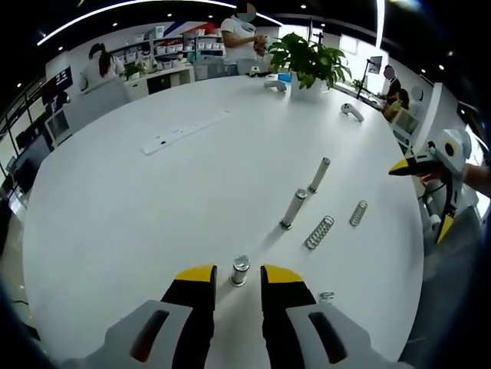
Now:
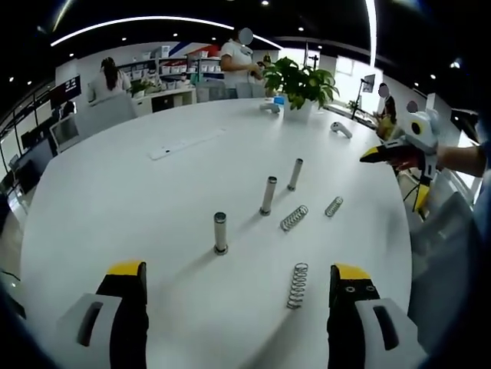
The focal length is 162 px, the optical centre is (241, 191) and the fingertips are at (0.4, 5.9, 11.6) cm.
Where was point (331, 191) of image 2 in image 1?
[353, 192]
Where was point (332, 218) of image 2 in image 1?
[358, 227]
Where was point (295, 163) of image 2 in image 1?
[321, 163]
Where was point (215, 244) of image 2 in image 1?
[231, 275]
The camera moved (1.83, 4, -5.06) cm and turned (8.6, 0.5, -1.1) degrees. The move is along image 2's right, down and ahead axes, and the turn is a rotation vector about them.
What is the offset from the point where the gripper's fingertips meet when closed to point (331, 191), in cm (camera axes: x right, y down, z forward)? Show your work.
Same point in image 1: (353, 192)
Lens distortion: large, but it mostly cancels out here
Without the rotation = (353, 192) rotated by (-8.6, -0.5, 1.1) degrees = (352, 219)
Shift in y = 219 − 191 = 28 px
Pixels from centre = 219 − 191 = 28 px
Depth = (focal length × move down − pixels from centre × move ahead) / shift = (162 × 4 − 28 × (-5.06)) / 28 = (648 − (-141.68)) / 28 = 789.68 / 28 = 28.2 cm
Right of the camera ≈ 17.4 cm
Down from the camera ≈ 0.0 cm
From the fingertips = (right, down, depth) − fingertips = (17.4, 0.0, 28.2) − (0.4, 5.9, 11.6) = (17.0, -5.9, 16.6) cm
If I closed now, would that point be between the fingertips? no
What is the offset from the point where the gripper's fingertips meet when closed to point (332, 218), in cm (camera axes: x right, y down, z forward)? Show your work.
Same point in image 1: (358, 227)
Lens distortion: too large to triangulate
Estimated depth ≈ 23.2 cm
Right of the camera ≈ 14.8 cm
Down from the camera ≈ 4.4 cm
From the fingertips = (right, down, depth) − fingertips = (14.8, 4.4, 23.2) − (0.4, 5.9, 11.6) = (14.4, -1.5, 11.6) cm
If I closed now, would that point be between the fingertips? no
